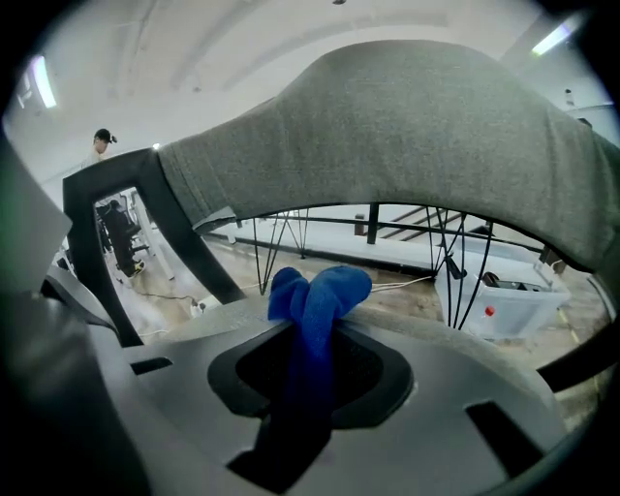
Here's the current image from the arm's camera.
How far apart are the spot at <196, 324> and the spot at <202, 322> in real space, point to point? Approximately 0.9 centimetres.
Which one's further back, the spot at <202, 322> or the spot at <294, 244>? The spot at <294, 244> is further away.
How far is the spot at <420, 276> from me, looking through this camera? The camera is 71.9 centimetres from the spot at <420, 276>.
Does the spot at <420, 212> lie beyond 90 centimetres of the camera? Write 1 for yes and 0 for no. 1
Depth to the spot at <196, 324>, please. Roughly 12.9 centimetres.
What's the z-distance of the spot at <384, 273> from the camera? The depth is 81.3 centimetres.
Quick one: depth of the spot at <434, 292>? About 62.2 centimetres.
